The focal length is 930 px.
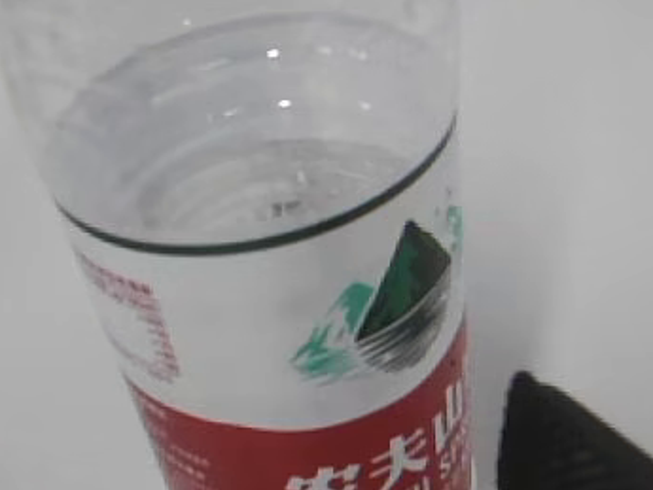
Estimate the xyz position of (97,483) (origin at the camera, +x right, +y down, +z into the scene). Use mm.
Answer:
(-62, 64, 246)

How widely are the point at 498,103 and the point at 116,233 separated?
25.9cm

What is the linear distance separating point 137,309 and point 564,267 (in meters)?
0.182

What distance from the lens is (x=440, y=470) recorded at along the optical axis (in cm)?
16.9

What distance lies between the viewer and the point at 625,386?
0.251 metres

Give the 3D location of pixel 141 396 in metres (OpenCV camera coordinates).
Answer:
(-0.031, 0.026, 0.155)

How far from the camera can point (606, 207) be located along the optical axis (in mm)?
307

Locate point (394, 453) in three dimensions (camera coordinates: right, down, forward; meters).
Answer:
(0.011, 0.035, 0.156)

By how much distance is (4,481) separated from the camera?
251mm

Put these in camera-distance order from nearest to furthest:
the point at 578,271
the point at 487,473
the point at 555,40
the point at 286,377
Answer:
1. the point at 286,377
2. the point at 487,473
3. the point at 578,271
4. the point at 555,40

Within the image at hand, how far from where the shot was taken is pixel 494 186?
0.323m

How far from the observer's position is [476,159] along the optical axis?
0.336 metres

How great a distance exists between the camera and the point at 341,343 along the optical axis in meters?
0.136

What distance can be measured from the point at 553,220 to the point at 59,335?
16.3 cm

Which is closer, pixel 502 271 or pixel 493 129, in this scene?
pixel 502 271

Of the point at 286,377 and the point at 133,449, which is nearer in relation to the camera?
the point at 286,377

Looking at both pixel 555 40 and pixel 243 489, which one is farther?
pixel 555 40

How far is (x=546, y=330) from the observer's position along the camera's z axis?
0.269 m

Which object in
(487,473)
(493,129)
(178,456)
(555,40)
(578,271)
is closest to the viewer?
(178,456)

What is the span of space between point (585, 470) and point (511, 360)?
0.550 ft

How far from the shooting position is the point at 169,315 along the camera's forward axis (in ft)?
0.435

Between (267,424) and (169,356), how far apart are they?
0.019m

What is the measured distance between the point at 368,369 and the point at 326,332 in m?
0.012
